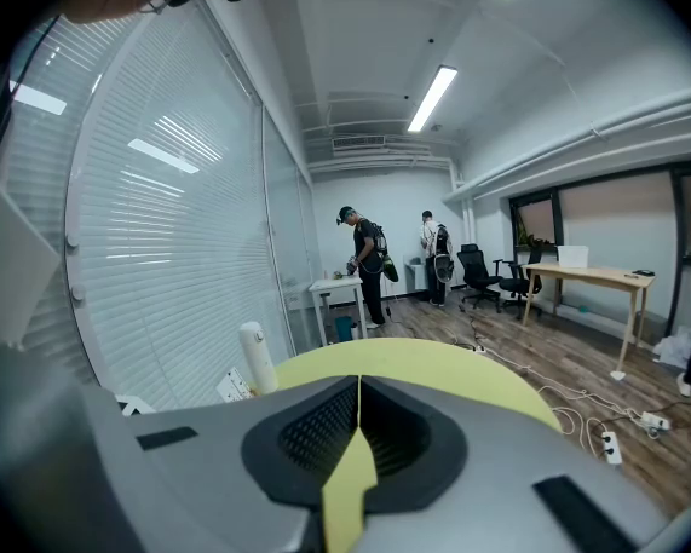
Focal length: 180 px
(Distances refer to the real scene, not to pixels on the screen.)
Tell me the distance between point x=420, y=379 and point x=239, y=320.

Roughly 0.7m.

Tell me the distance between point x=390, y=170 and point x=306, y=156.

Roughly 1.6m.

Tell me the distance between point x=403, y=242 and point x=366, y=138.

Roughly 1.9m.

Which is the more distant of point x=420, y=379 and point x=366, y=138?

It's point x=366, y=138.

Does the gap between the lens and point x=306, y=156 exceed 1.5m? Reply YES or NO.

YES

